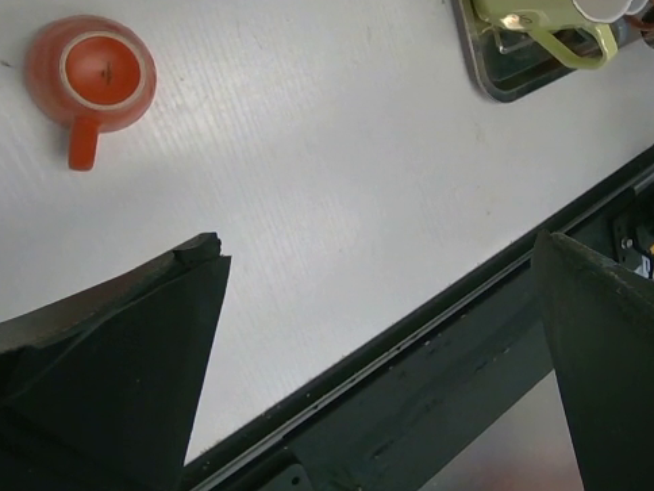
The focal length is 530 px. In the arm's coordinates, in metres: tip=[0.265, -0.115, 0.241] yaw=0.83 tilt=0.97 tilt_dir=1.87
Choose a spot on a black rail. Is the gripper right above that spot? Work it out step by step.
Black rail: pixel (491, 337)
Where the gripper would land: (174, 183)
Error right in the picture ≈ 0.286 m
Error up in the picture ≈ -0.166 m
Picture right, in the arm's axes = (cos(yaw), sin(yaw)) = (cos(0.83), sin(0.83)) = (0.675, 0.738)
Picture up, in the arm's axes = (-sin(yaw), cos(yaw)) = (-0.738, 0.675)
Move = error right · picture right + error up · picture up = 0.286 · (0.675, 0.738) + (-0.166) · (-0.738, 0.675) = (0.316, 0.099) m
New position = tip + move = (0.265, -0.115) + (0.316, 0.099) = (0.581, -0.016) m
Distance to move = √(0.316² + 0.099²) = 0.331 m
Lined up (within 0.02 m)? 0.331 ≥ 0.02, so no
